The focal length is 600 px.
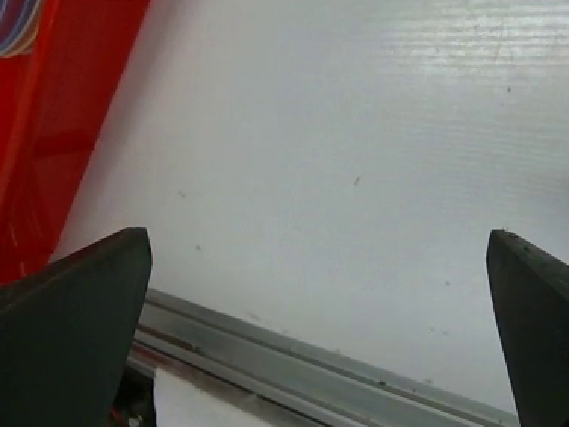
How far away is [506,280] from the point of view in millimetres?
130

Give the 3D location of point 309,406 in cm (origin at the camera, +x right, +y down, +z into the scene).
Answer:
(1.7, 12.6, 40.2)

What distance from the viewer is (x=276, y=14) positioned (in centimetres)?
33.8

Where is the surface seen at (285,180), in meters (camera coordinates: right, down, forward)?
(0.001, -0.020, 0.361)

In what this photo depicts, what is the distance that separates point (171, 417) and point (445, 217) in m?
0.31

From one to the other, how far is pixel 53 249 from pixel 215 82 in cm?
29.6

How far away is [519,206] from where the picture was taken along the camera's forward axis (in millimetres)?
259

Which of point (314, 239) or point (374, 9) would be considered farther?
point (314, 239)

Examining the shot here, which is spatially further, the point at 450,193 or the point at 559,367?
the point at 450,193

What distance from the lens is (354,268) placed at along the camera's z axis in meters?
0.34

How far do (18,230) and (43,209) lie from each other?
1.02 inches

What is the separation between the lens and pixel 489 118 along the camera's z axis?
0.855 feet

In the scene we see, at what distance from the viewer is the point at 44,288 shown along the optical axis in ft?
0.34

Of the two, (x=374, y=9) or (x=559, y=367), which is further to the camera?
(x=374, y=9)

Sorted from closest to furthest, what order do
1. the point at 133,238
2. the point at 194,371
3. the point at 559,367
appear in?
the point at 559,367 → the point at 133,238 → the point at 194,371

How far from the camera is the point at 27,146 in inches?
17.41

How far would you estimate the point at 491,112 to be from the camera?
0.26 m

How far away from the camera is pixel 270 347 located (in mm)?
410

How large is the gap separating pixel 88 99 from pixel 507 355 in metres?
0.40

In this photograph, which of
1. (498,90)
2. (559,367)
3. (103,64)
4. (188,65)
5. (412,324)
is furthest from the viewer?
(103,64)

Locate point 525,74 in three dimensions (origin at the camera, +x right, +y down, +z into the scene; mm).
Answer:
(104, -60, 244)

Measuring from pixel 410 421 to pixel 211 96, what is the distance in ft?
0.77

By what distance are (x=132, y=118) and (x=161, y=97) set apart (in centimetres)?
4.3
